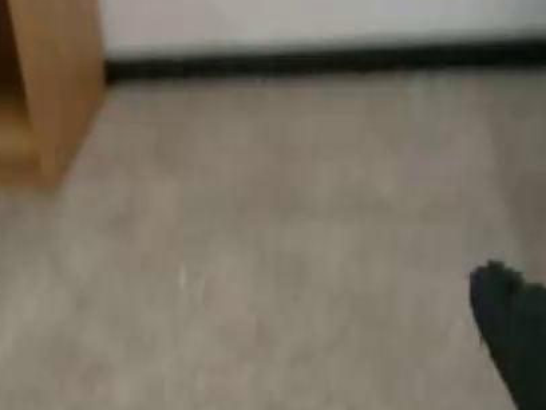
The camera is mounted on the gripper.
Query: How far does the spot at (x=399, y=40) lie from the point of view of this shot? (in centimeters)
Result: 122.0 centimeters.
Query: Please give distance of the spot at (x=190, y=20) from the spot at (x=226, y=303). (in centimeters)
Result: 53.8 centimeters.
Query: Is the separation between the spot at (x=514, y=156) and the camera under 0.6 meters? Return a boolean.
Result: False
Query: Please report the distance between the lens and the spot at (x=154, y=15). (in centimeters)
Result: 122.6 centimeters.
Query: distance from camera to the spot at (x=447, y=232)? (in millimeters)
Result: 926 millimeters.
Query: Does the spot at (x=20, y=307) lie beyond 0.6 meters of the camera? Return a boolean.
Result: True
